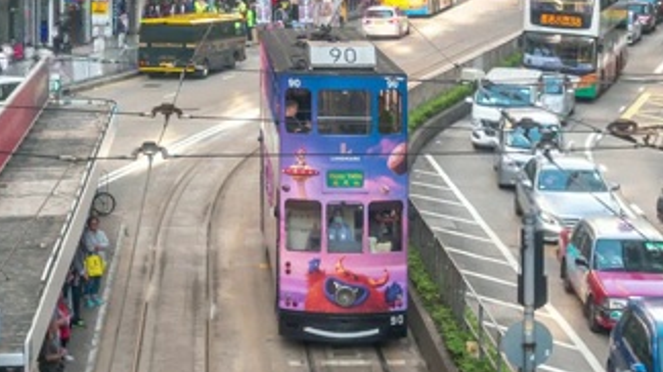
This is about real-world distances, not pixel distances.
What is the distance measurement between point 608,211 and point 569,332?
18.3 feet

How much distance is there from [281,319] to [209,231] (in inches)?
323

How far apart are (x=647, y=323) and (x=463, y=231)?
37.9 feet

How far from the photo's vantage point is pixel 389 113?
2216 centimetres

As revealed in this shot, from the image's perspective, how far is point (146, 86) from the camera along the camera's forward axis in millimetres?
47254

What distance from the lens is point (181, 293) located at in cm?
2644

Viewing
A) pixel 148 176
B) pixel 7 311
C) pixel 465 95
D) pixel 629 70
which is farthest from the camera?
pixel 629 70

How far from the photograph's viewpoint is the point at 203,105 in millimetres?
43660

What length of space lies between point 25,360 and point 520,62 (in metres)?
34.7

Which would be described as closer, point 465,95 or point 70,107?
point 70,107

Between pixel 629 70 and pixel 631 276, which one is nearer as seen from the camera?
pixel 631 276

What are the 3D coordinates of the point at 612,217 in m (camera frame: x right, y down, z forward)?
(4.47, 0.50, 26.99)

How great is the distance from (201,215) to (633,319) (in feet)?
44.3

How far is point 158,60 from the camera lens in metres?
48.8

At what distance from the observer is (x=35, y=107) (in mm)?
30136

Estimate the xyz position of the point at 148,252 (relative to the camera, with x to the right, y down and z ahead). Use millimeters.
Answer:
(-3185, 1157, 29258)

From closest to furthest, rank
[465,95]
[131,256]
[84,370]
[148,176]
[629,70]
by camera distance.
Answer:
[84,370]
[131,256]
[148,176]
[465,95]
[629,70]

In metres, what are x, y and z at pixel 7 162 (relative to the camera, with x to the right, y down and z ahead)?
(-5.18, -0.38, 26.81)

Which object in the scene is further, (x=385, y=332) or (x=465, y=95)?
(x=465, y=95)

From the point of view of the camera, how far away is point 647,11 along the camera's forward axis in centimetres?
6278

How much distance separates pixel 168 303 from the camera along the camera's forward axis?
25796 mm

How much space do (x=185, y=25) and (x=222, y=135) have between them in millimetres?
8728

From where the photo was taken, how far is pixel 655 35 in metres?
63.1
